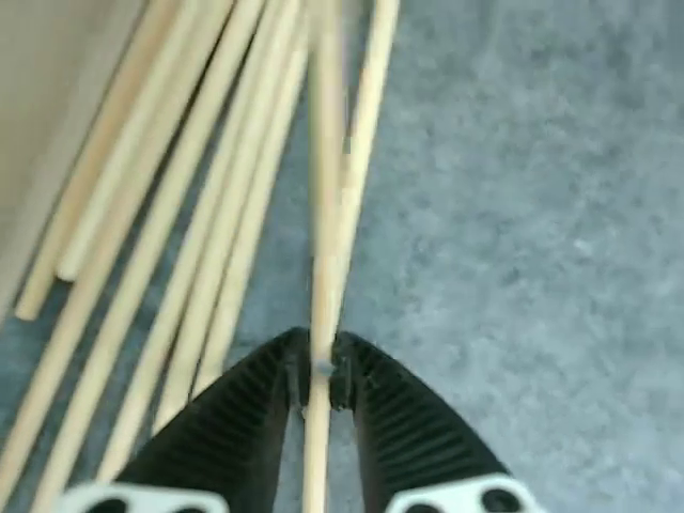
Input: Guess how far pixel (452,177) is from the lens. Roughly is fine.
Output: Somewhere near 13 centimetres.
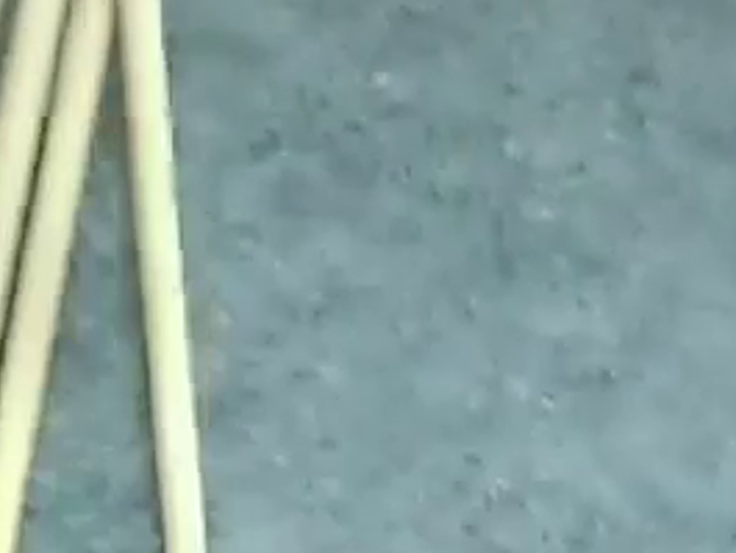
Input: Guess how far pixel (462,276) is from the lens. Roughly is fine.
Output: Somewhere near 19 centimetres.
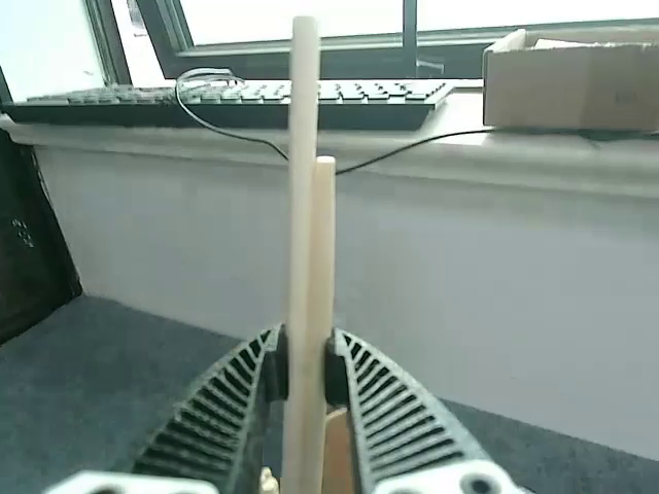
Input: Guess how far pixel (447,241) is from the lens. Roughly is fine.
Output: Somewhere near 38 centimetres.
